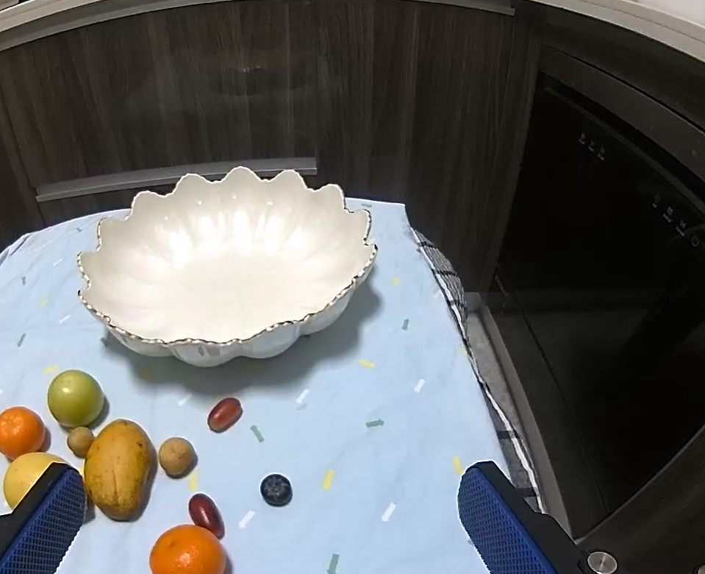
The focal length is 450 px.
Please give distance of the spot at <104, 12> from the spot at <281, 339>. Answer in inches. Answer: About 26.1 inches apart.
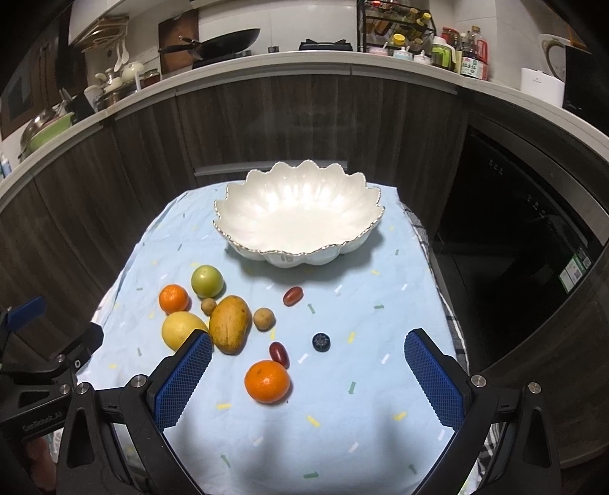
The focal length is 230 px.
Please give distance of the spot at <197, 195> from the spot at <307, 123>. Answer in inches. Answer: About 16.2 inches apart.
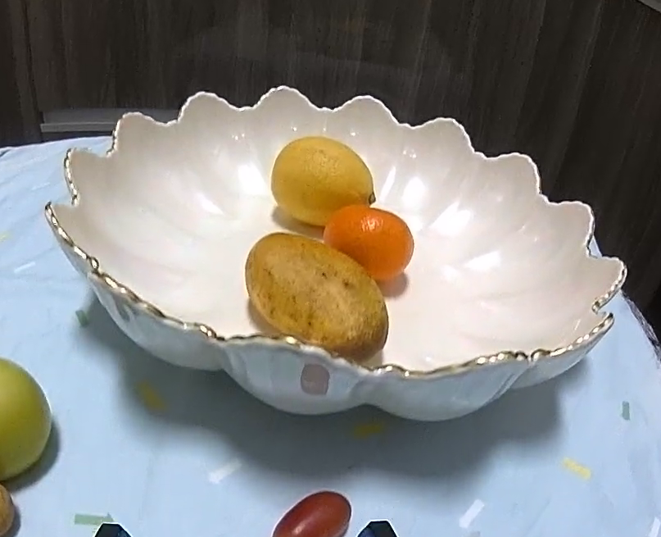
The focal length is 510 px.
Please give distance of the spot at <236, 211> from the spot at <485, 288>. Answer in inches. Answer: About 6.3 inches apart.
